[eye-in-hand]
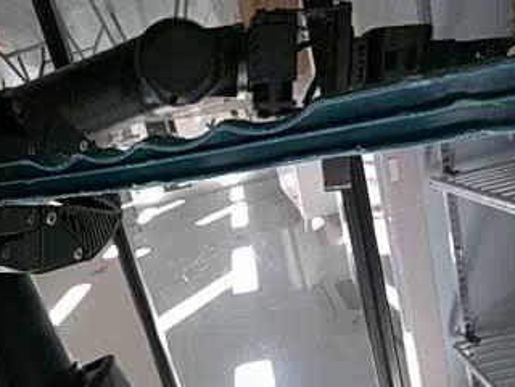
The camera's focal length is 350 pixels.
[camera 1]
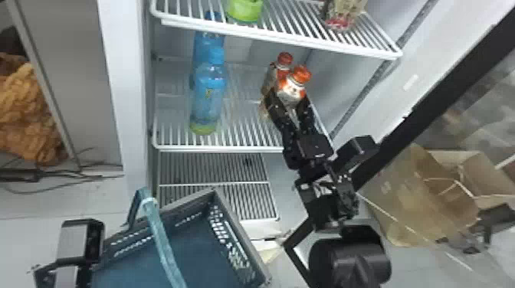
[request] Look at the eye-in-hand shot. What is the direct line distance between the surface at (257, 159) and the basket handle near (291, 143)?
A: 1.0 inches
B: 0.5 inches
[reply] B
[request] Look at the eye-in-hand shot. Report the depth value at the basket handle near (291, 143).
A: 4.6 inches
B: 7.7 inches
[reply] A
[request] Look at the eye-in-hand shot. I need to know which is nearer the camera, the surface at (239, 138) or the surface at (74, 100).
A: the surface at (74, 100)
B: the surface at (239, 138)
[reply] B
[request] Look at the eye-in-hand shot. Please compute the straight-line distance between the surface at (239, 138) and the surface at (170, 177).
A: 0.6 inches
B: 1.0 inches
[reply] B
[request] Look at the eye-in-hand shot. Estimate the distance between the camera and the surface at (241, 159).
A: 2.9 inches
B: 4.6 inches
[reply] B
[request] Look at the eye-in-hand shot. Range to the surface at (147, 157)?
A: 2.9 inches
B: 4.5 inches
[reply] B
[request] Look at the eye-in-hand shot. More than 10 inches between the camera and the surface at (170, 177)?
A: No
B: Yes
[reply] A
